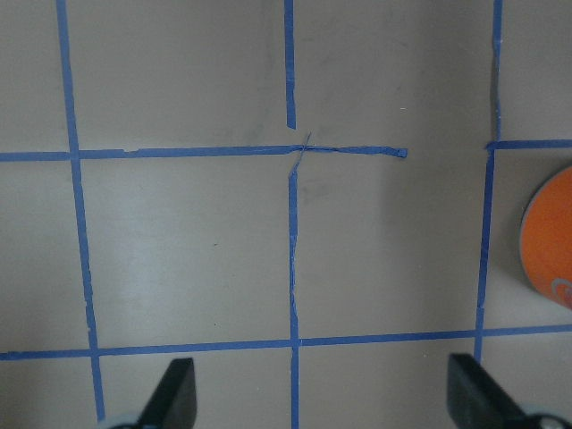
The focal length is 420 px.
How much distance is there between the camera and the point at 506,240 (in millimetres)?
521

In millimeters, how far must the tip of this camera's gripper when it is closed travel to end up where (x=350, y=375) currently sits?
414

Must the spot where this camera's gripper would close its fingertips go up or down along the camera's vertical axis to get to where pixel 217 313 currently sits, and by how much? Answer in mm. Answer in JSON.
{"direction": "down", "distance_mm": 64}

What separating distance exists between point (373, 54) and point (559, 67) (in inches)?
8.82

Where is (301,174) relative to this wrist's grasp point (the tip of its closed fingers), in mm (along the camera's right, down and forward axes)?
(4, -105, 331)

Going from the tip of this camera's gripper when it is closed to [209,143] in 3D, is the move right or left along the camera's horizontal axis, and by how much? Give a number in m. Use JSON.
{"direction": "left", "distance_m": 0.102}

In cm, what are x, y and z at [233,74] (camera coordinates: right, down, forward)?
(-6.1, -15.7, 46.6)

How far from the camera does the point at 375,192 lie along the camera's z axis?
50.0 centimetres

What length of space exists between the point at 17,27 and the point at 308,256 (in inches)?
16.09

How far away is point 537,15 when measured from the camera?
476 mm

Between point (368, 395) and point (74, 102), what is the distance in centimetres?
50.5

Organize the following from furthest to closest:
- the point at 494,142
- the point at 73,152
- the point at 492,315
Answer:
the point at 492,315, the point at 494,142, the point at 73,152

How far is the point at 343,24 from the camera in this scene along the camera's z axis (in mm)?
464

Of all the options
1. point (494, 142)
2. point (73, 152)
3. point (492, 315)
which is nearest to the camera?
point (73, 152)

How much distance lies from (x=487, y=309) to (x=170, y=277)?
40.3cm

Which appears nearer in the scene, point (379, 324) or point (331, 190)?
point (331, 190)

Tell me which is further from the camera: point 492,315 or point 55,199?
point 492,315

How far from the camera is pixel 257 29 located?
1.506 ft

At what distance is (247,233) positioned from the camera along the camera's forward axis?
49.9 centimetres

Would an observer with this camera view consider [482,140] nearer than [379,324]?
Yes

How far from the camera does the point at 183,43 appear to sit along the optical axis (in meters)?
0.46

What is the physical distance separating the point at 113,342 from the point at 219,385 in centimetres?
14.3

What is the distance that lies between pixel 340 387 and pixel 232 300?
18.4 centimetres

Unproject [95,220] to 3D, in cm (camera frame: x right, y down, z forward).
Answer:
(-22.4, 0.7, 48.3)

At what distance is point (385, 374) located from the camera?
542mm

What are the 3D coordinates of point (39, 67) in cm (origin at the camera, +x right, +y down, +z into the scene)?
(-26.9, -16.0, 44.9)

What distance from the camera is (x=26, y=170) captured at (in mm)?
467
